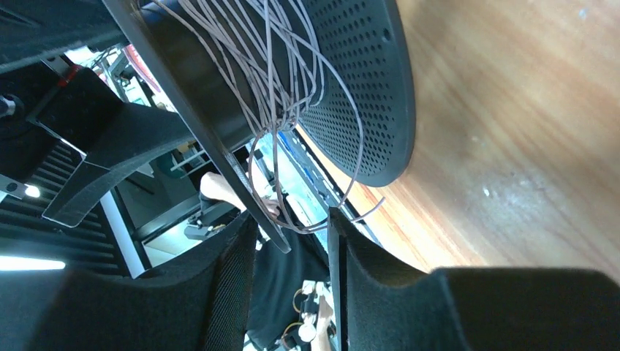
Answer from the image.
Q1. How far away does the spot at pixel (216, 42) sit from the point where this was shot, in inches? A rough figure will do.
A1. Approximately 5in

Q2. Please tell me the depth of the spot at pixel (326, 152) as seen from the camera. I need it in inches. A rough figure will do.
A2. Approximately 9in

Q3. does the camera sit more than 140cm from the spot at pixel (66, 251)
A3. Yes

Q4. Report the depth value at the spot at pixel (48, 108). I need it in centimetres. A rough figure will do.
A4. Approximately 20cm

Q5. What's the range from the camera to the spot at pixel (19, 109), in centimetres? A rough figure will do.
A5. Approximately 19cm

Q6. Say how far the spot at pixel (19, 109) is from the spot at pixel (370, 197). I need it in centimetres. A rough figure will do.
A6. Approximately 23cm

